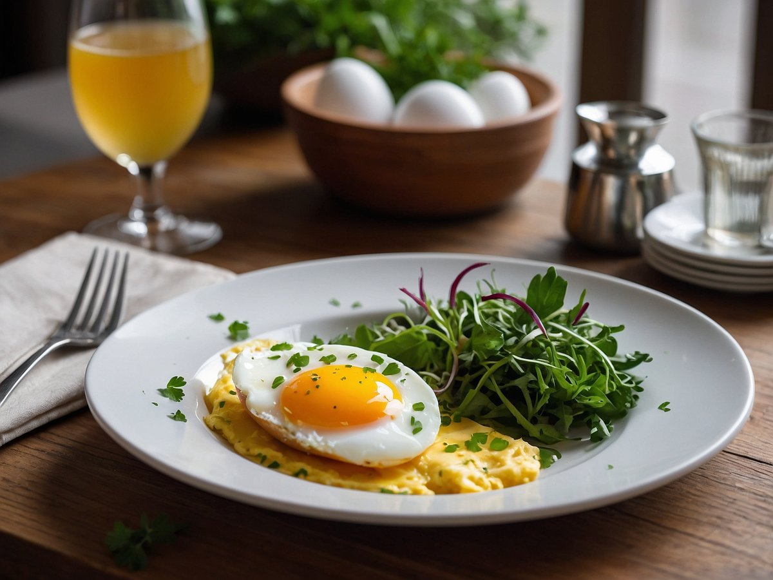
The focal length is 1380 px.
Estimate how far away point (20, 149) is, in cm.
121.1
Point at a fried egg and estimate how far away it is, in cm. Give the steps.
Pixel: (337, 401)
Edge pixels: (232, 374), (438, 429)
Apparent size = √((438 − 232)² + (429 − 374)²) = 213 px
True size ≈ 9.3 cm
Depth = focal length × true size / apparent size = 1380 × 9.3 / 213 = 60.3 cm
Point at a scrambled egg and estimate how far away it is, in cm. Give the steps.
Pixel: (406, 477)
Edge pixels: (204, 419), (536, 477)
Apparent size = √((536 − 204)² + (477 − 419)²) = 337 px
True size ≈ 14.2 cm
Depth = focal length × true size / apparent size = 1380 × 14.2 / 337 = 58.1 cm
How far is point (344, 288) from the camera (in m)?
0.741
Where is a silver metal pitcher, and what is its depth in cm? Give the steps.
Pixel: (618, 174)
Edge pixels: (603, 247), (630, 102)
Apparent size = √((630 − 603)² + (247 − 102)²) = 147 px
True size ≈ 8.9 cm
Depth = focal length × true size / apparent size = 1380 × 8.9 / 147 = 83.6 cm
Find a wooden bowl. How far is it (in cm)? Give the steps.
Pixel: (420, 153)
Edge pixels: (300, 146), (541, 158)
Apparent size = √((541 − 300)² + (158 − 146)²) = 241 px
True size ≈ 15.6 cm
Depth = focal length × true size / apparent size = 1380 × 15.6 / 241 = 89.3 cm
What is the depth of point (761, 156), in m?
0.766
